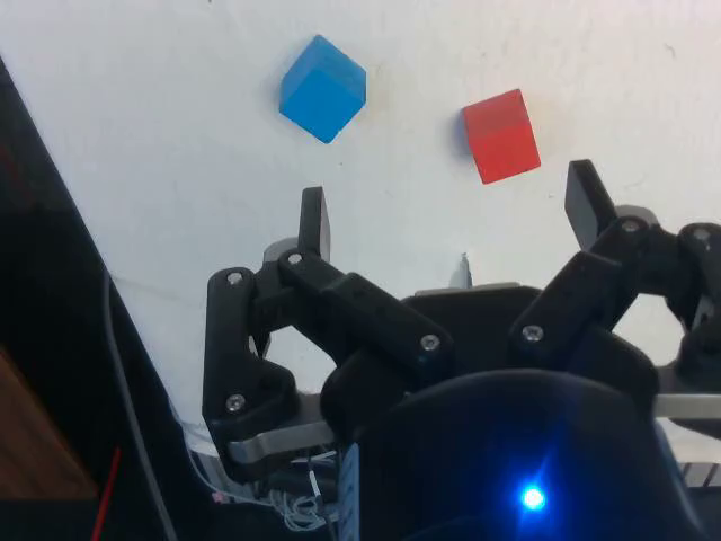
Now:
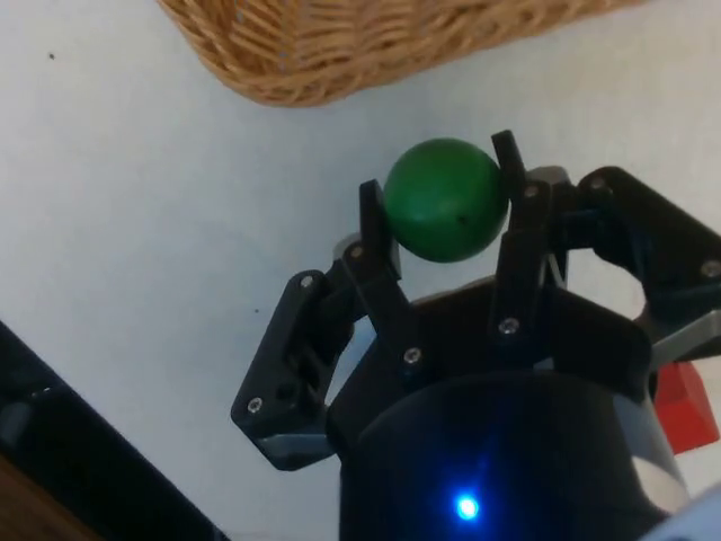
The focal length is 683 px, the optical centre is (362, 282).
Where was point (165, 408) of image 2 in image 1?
[90, 99]
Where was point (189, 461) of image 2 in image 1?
[96, 168]
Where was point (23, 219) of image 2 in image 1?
out of view
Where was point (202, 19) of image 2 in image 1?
out of view
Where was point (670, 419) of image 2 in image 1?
[513, 140]
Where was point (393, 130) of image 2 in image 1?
out of view
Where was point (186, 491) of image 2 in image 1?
[81, 206]
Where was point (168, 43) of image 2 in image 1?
out of view
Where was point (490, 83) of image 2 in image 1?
out of view
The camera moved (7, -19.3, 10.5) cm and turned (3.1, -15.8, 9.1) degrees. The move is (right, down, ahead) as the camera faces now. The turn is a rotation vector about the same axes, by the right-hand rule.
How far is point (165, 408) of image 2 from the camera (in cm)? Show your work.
Match in image 1: (90, 99)
Lens distortion: small
Without the rotation = (90, 99) rotated by (-3.1, 15.8, -9.1) degrees = (272, 177)
Disparity in y = 177 - 408 = -231 px
Pixels from centre = 177 - 282 = -105 px
Depth = (focal length * move down - pixels from centre * move ahead) / disparity = (683 * (-19.3) - (-105) * 10.5) / (-231) = (-13181.9 - (-1102.5)) / (-231) = -12079.4 / (-231) = 52.3 cm
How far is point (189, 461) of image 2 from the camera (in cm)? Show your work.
Match in image 1: (96, 168)
Lens distortion: small
Without the rotation = (96, 168) rotated by (-3.1, 15.8, -9.1) degrees = (286, 238)
Disparity in y = 238 - 461 = -223 px
Pixels from centre = 238 - 282 = -44 px
Depth = (focal length * move down - pixels from centre * move ahead) / disparity = (683 * (-19.3) - (-44) * 10.5) / (-223) = (-13181.9 - (-462)) / (-223) = -12719.9 / (-223) = 57.0 cm
